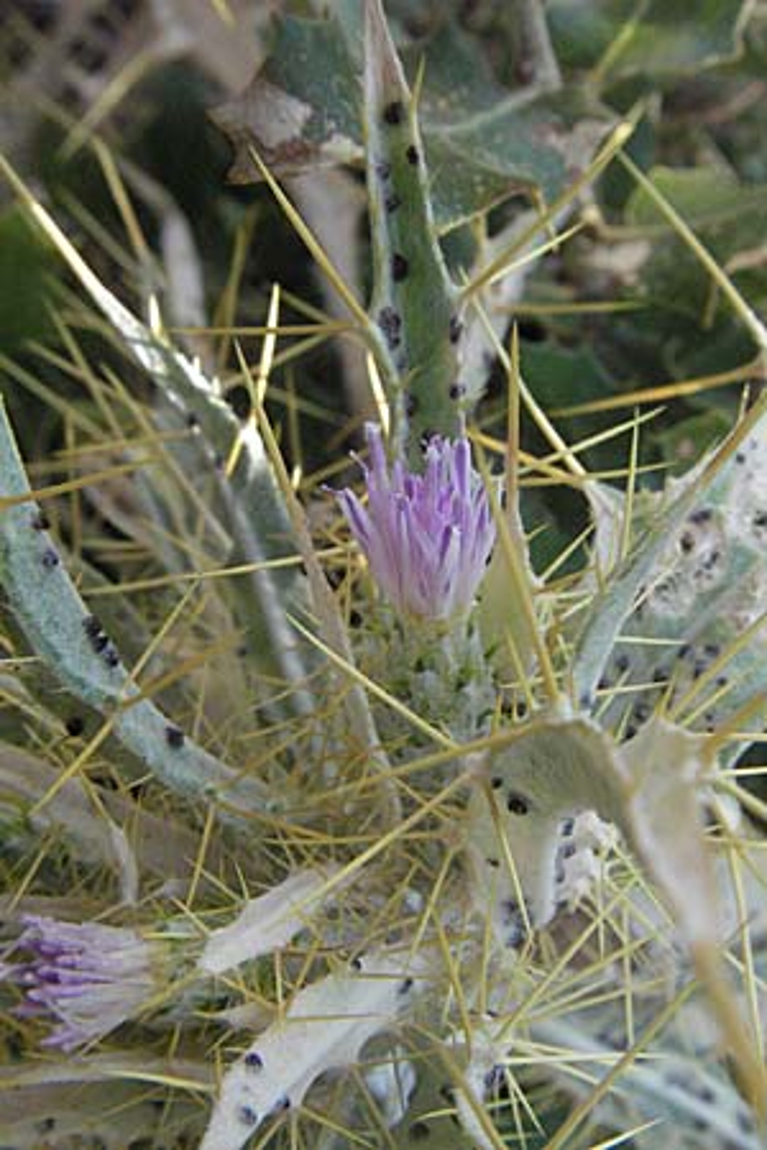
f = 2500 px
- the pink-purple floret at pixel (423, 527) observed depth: 24.4 centimetres.
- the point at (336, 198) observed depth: 34.5 centimetres.
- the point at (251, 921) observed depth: 25.3 centimetres.
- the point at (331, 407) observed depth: 34.8 centimetres.
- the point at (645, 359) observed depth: 34.4 centimetres.
